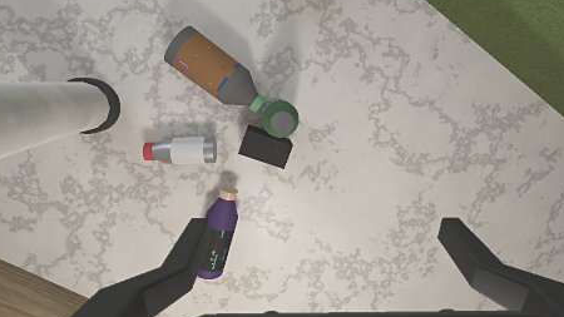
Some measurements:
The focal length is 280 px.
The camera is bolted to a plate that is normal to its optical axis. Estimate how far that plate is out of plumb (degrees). 75
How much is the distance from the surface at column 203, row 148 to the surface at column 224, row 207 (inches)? 4
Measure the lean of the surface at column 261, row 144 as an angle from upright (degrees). 90
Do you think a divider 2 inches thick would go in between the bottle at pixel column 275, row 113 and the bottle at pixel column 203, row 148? Yes.
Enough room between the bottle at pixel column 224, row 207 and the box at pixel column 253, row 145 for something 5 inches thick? No.
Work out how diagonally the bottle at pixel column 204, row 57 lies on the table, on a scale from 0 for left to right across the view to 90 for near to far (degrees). 37
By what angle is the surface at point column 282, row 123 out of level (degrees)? 0
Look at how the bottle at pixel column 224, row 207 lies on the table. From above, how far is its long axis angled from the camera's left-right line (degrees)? 74
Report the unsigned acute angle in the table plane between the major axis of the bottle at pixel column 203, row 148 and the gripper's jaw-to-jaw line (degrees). 0
